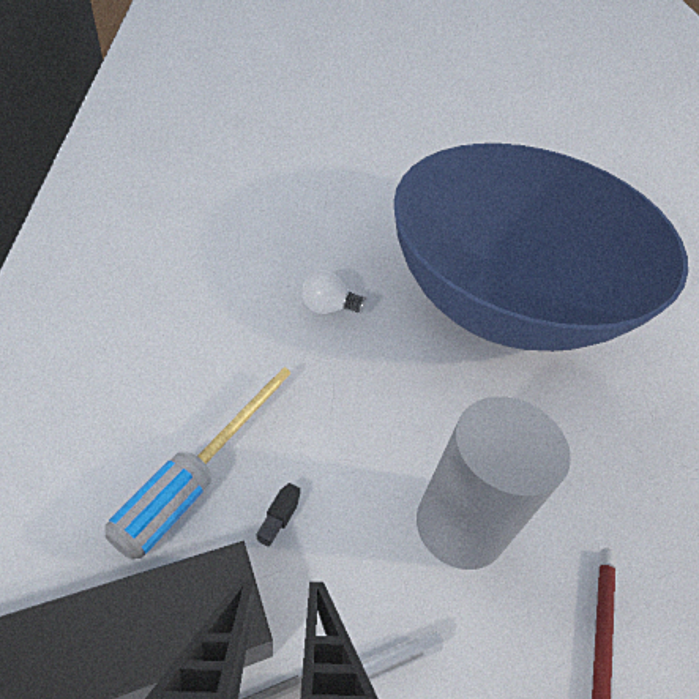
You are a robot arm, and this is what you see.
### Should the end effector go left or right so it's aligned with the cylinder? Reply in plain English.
Right, judging by the image.

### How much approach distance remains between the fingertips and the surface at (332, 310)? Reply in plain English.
26.1 cm from the fingertips.

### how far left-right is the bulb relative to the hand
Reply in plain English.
0.6 cm to the right.

